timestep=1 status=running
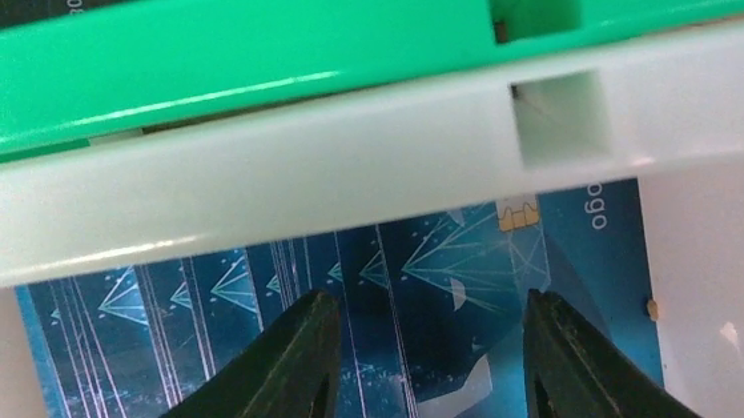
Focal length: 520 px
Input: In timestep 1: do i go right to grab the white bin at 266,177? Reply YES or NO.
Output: NO.
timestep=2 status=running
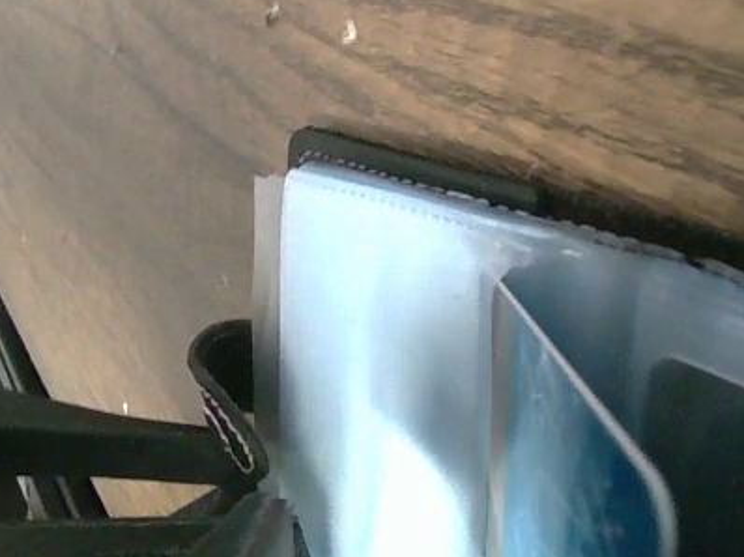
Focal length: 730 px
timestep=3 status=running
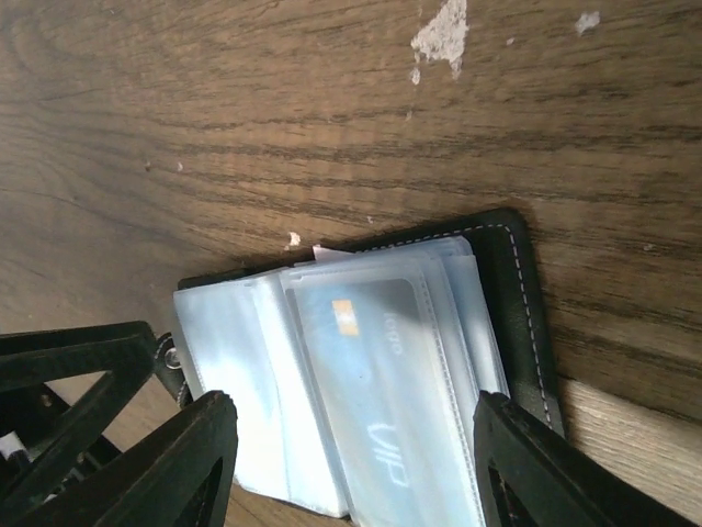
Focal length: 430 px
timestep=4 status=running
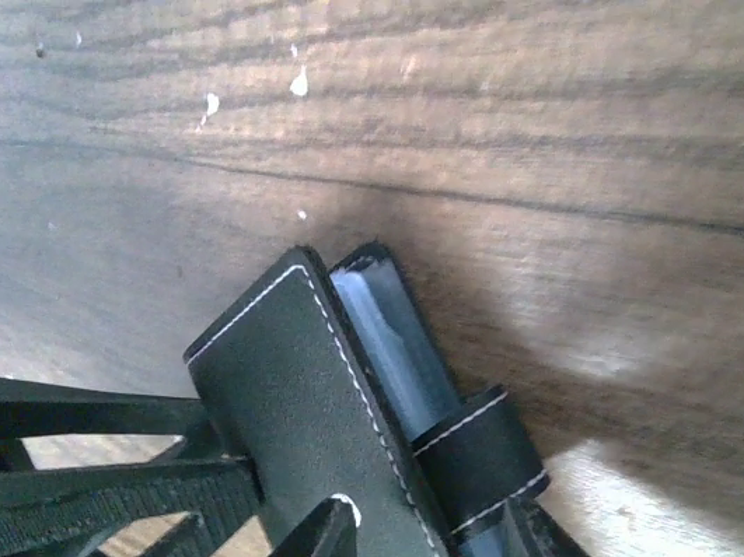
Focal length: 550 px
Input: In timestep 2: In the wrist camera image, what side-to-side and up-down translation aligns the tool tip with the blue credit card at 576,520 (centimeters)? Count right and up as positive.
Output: +1.8, +1.8
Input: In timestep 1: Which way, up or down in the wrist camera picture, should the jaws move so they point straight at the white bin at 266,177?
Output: up
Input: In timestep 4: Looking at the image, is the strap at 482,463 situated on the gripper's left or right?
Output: right
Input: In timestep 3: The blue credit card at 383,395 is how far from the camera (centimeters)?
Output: 12.1
